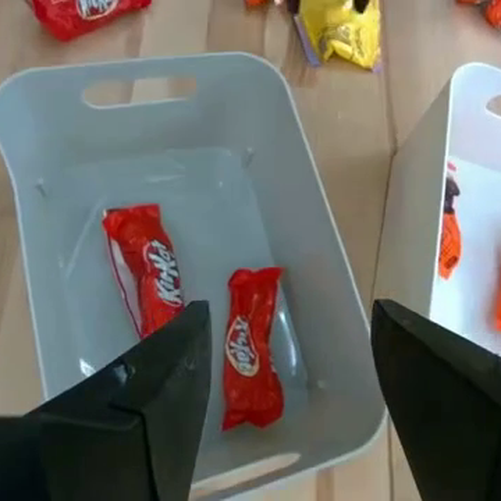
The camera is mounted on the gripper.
Lateral offset, tool tip to the yellow candy packet at (338, 29) in inches? Roughly is fine.
Right 2 inches
The red candy at (252, 387) - up or down from the gripper's centerline in the wrist image?
Down
For alignment with the yellow candy packet at (338, 29), how much vertical motion in the tool frame does the gripper need in inches? Roughly is fine.
Up 3 inches
